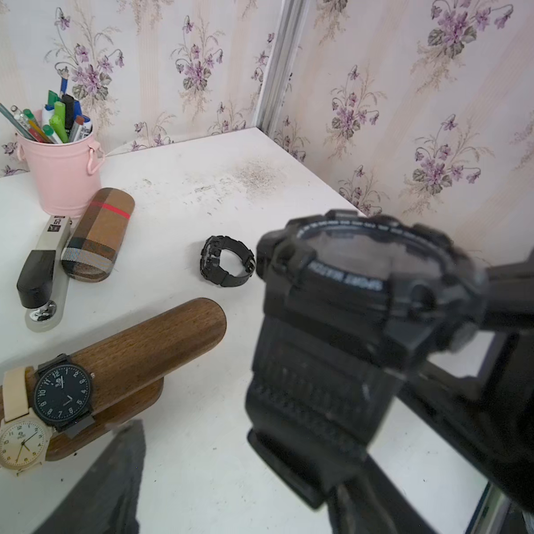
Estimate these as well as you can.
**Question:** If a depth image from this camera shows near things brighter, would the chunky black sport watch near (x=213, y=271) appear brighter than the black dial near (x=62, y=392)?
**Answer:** no

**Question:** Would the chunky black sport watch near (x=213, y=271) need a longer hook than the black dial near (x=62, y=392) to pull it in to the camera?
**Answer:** yes

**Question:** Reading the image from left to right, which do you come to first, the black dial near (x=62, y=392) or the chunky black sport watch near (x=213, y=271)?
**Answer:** the black dial

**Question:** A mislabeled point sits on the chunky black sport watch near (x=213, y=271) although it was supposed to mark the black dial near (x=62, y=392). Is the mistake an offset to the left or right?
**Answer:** right

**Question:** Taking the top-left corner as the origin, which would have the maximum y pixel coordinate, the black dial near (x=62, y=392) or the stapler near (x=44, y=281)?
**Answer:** the black dial

